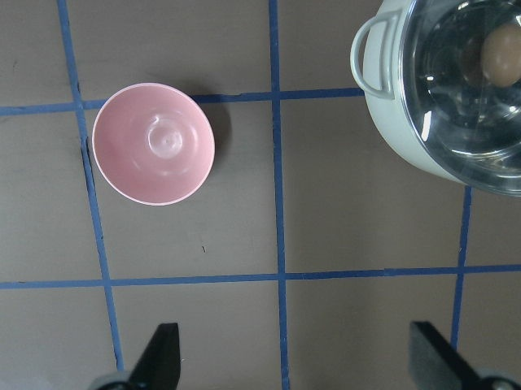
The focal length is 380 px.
Q: What's the lateral misalignment of the lid relative to the jaws?
(a) right by 7.4 inches (b) left by 7.4 inches
A: (a)
Q: Say whether the arm needs to shift left or right to align with the egg at x=501, y=45.
(a) left (b) right
A: (b)
Q: Please tell me the depth of the egg at x=501, y=45 as seen from the camera.
(a) 46.8 inches (b) 7.8 inches (c) 25.8 inches (d) 14.2 inches
A: (d)
Q: How far ahead along the tool axis is the lid from the TCP?
(a) 4.7 inches (b) 9.5 inches
A: (b)
Q: To have my jaws aim straight at the lid, which way in my camera view: up or down?
(a) down (b) up
A: (b)
